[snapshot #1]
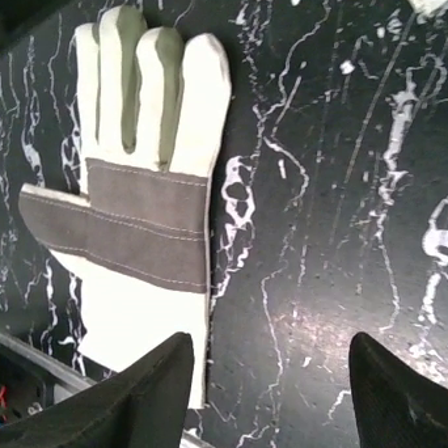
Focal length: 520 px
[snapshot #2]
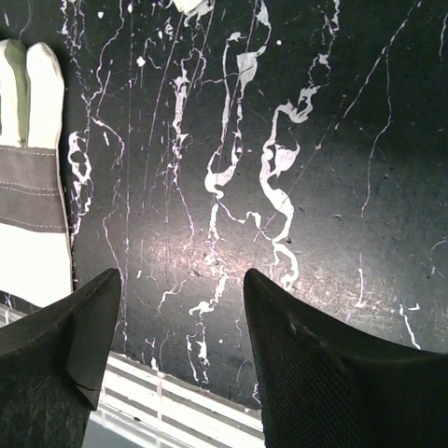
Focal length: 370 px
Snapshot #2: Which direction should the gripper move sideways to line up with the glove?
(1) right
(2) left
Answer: 2
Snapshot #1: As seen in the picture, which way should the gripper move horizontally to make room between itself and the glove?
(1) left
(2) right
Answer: 2
